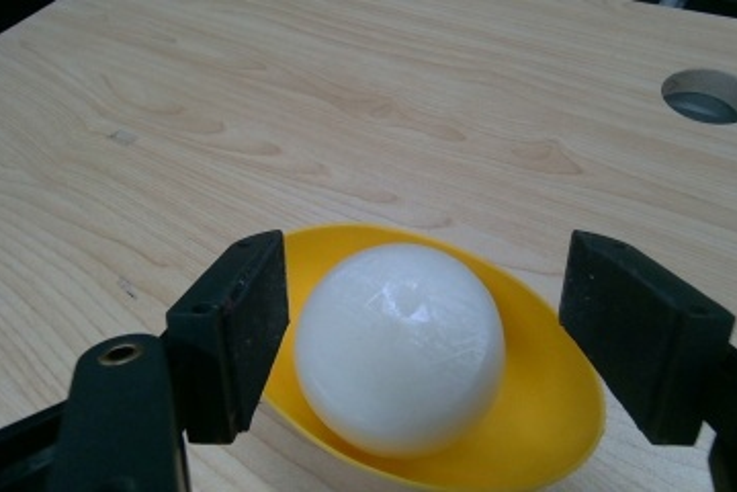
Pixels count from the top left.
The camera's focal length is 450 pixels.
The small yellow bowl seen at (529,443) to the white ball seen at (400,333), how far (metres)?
0.051
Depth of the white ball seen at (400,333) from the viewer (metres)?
0.129
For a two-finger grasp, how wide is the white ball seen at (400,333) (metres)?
0.063
